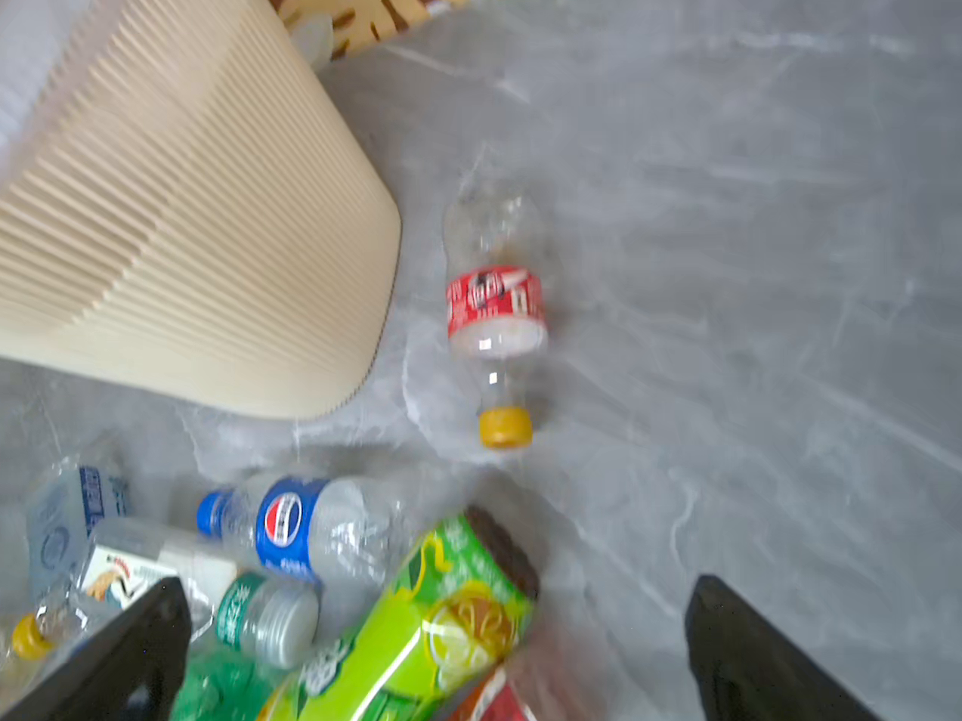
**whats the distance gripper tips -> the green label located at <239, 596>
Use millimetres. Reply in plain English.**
Right now, the green label located at <239, 596> is 274 millimetres from the gripper tips.

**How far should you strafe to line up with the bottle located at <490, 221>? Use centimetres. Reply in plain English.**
The left-right offset of the bottle located at <490, 221> with respect to the end effector is 4.9 centimetres right.

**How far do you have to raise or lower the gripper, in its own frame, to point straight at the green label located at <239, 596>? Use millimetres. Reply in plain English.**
The gripper's vertical error to the green label located at <239, 596>, expressed in its own frame, is 200 millimetres down.

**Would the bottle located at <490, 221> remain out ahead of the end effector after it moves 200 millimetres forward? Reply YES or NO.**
YES

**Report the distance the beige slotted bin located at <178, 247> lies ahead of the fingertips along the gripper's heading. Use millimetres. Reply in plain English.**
The approach-axis offset between the TCP and the beige slotted bin located at <178, 247> is 153 millimetres.

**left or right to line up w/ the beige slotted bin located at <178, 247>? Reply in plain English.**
In this image, the beige slotted bin located at <178, 247> sits on the gripper's left.

